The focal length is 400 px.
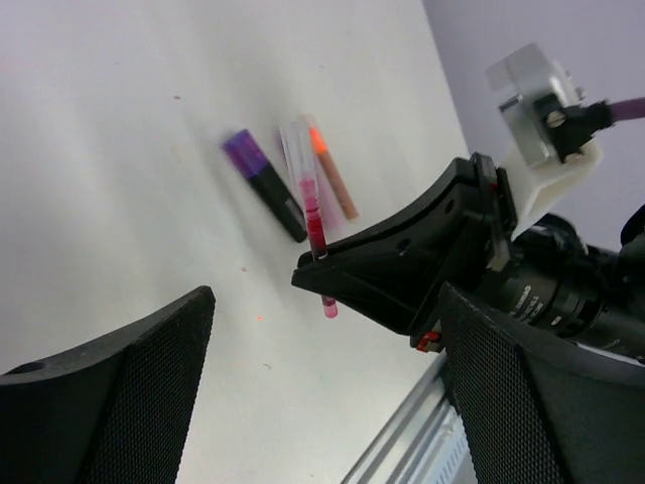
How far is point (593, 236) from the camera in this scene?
702 millimetres

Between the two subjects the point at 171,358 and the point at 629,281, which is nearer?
the point at 171,358

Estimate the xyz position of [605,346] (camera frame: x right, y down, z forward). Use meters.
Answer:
(0.148, 0.055, 0.209)

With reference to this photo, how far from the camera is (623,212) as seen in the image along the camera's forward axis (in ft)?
2.18

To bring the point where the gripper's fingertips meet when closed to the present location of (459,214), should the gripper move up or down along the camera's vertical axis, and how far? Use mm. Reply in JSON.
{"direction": "up", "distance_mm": 32}

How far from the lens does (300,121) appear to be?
38.9 centimetres

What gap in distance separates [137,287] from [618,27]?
75.8 cm

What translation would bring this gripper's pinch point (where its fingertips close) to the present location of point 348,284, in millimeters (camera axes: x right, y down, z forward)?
(14, 7, 94)

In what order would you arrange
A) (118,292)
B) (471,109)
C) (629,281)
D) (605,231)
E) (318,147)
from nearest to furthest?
(629,281) < (118,292) < (318,147) < (605,231) < (471,109)

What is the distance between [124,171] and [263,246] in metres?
0.12

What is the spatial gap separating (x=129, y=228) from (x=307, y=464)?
231 mm

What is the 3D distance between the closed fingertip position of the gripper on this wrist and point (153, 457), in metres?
0.07

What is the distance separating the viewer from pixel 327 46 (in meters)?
0.45

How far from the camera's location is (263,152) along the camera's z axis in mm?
327

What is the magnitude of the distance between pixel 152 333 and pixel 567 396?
0.09 metres

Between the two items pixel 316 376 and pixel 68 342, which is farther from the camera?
pixel 316 376

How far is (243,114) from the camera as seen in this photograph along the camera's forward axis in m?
0.34

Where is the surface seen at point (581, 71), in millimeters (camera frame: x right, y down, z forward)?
(416, -284, 642)

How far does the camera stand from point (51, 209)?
8.60 inches

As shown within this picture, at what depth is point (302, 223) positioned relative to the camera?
0.35 meters

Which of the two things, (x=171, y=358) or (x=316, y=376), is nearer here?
(x=171, y=358)

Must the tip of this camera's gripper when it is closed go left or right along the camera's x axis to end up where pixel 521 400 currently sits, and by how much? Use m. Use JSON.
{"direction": "right", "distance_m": 0.043}

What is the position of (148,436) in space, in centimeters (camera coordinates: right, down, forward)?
(-4.4, 4.7, 9.5)

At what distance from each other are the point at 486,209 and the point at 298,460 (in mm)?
250

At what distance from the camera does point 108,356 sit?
8.3 centimetres

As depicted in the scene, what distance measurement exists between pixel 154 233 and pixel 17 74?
11.4cm

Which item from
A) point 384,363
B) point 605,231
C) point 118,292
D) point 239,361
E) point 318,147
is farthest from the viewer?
point 605,231
